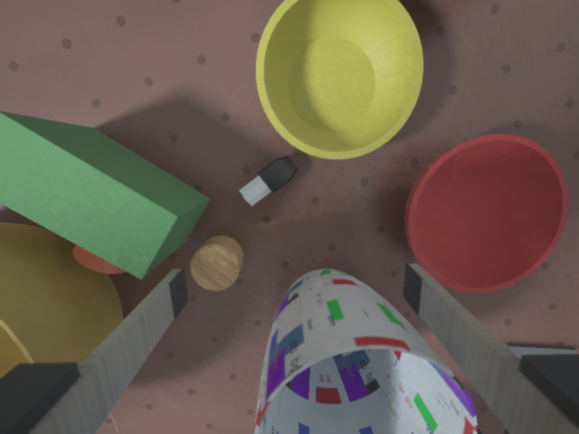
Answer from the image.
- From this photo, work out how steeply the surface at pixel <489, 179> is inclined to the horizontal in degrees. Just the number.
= 29
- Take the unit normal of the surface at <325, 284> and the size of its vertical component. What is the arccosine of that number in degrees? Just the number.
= 82
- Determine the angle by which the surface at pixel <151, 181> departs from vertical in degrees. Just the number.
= 0
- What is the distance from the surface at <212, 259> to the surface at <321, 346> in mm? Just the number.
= 85
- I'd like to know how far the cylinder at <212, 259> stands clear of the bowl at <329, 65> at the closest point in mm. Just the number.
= 67
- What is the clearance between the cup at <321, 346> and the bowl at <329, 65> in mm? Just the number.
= 63
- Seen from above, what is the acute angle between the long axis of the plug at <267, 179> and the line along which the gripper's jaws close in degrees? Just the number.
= 35
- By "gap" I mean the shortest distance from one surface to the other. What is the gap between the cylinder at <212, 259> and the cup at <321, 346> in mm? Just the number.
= 29
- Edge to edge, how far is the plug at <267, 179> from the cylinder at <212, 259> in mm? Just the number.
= 26
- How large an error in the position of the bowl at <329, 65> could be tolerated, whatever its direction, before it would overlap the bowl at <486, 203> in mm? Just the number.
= 25
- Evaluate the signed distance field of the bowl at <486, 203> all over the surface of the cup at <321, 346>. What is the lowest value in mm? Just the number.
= 27
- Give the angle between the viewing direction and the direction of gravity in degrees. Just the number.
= 12
